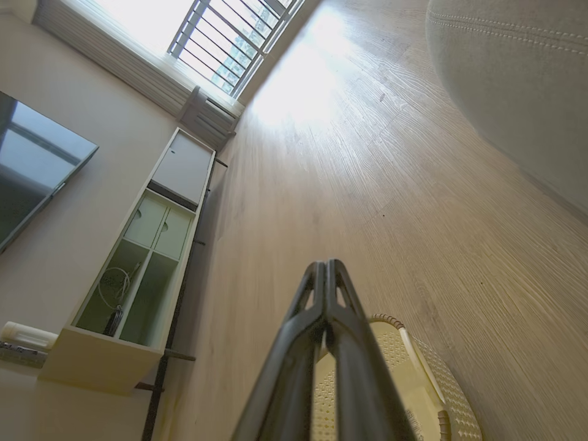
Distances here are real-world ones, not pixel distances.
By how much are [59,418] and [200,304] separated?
69.9 centimetres

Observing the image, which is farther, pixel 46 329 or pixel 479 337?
pixel 46 329

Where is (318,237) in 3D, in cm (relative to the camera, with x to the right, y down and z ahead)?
(8.2, 5.9, 100.1)

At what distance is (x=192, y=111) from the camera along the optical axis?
336.1cm

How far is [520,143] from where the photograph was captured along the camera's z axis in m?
0.29

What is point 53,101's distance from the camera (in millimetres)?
2495

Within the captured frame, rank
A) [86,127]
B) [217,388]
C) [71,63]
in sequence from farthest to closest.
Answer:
[71,63]
[86,127]
[217,388]

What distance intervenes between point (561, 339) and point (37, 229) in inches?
86.55

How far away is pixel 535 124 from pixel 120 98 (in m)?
3.63

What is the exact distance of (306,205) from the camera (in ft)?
3.87

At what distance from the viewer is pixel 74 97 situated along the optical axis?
269.2cm

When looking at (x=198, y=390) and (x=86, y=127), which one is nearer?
(x=198, y=390)

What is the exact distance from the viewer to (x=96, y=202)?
2080 millimetres

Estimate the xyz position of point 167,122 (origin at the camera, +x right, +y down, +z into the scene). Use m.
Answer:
(-1.335, -1.039, 3.334)

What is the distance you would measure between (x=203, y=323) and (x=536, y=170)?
1510 millimetres

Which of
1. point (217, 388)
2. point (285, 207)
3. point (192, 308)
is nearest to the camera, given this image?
point (217, 388)

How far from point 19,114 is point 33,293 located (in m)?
1.32

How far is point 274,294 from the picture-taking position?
1.07m

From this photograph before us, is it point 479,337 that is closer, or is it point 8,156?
point 479,337

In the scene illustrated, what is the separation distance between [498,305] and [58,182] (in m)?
2.27

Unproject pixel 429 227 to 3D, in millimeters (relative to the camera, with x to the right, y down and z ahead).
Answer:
(297, 16, 636)

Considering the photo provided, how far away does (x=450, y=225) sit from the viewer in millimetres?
592

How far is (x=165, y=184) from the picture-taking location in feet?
6.61
